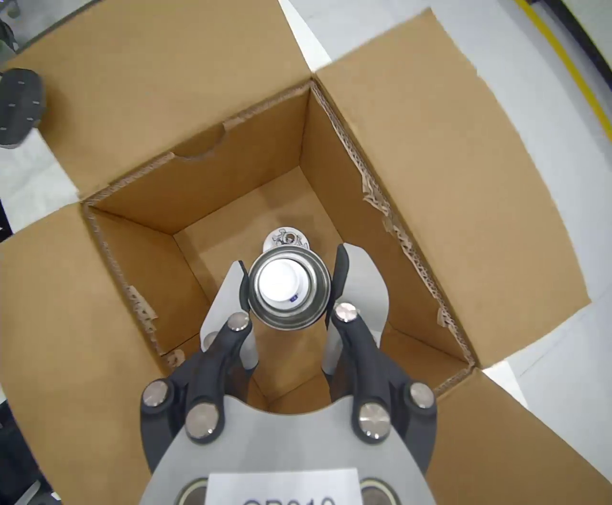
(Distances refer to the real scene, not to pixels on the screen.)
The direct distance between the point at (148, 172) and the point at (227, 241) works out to 6 inches.
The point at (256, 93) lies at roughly 8 inches from the camera.
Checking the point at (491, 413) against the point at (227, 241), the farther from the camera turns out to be the point at (227, 241).
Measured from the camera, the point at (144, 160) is 7 inches away.
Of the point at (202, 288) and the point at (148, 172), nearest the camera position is the point at (148, 172).
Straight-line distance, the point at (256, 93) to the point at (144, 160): 4 inches.
